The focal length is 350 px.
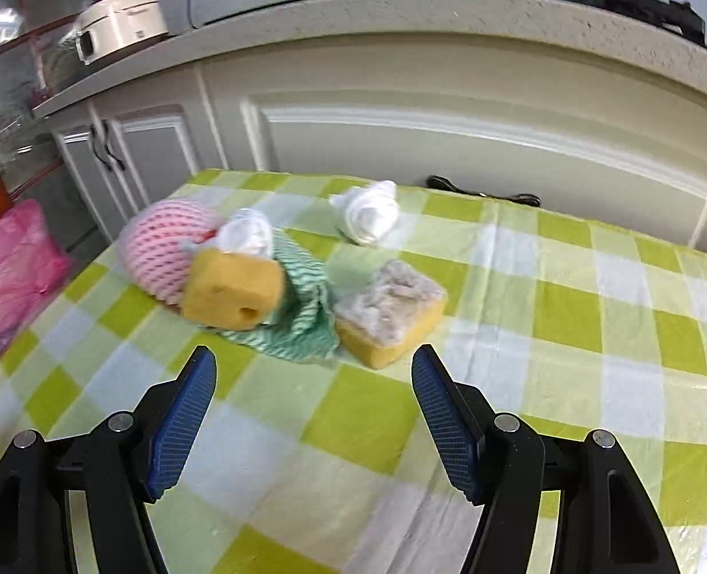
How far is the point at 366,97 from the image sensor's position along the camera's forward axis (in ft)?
1.108

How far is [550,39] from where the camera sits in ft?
0.647

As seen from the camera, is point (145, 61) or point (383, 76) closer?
point (383, 76)

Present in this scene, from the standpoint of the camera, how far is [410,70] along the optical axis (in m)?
0.294

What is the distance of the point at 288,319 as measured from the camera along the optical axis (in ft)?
0.723

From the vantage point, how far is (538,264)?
0.262 metres

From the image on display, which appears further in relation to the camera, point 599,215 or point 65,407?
point 599,215

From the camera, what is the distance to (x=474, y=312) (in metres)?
0.236

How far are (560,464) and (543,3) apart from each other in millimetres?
297

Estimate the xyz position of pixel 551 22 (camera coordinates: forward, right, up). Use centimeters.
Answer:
(18.7, 16.4, 20.0)

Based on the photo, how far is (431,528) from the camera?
5.61 inches

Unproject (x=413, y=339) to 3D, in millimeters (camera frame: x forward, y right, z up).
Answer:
(208, 36, -31)

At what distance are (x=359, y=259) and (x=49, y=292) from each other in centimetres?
34.5

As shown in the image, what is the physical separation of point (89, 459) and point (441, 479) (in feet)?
0.524

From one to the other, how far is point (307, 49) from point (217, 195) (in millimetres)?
205

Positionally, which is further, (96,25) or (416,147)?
(96,25)

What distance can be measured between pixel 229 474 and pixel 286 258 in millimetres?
140

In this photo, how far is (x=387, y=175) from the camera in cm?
39.8

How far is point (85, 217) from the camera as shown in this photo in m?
1.045

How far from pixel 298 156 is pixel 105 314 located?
0.301m

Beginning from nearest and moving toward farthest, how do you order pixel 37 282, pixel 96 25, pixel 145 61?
pixel 37 282, pixel 145 61, pixel 96 25

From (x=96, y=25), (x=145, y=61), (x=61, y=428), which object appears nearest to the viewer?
(x=61, y=428)

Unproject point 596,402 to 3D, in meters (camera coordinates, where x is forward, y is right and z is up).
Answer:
(0.173, 0.152, -0.073)
